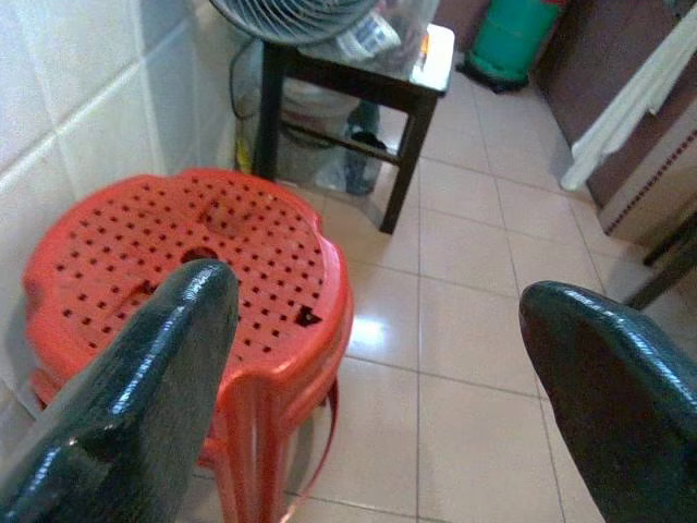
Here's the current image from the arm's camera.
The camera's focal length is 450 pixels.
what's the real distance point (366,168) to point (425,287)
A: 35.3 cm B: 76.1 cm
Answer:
A
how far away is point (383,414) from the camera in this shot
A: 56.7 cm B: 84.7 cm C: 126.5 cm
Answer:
B
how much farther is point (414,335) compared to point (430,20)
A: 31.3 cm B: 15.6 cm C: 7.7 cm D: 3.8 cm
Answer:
B
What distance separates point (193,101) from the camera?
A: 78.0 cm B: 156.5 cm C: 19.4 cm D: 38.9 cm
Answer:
A
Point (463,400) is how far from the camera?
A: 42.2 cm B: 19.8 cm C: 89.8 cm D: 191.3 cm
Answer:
C
